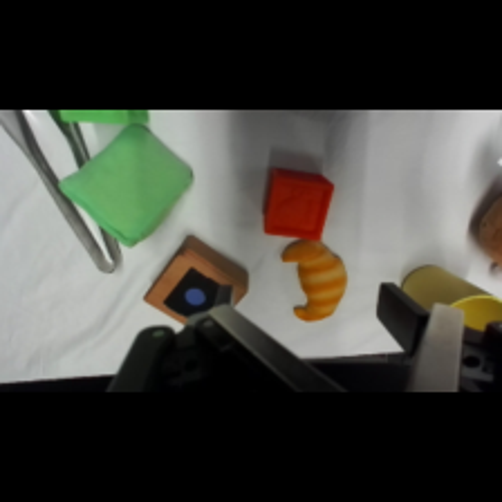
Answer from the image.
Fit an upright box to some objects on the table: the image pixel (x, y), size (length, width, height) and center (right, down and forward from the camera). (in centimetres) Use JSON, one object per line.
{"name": "brown wooden block", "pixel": [193, 254], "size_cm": [9.2, 9.1, 3.9], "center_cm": [-6.1, 4.1, 32.7]}

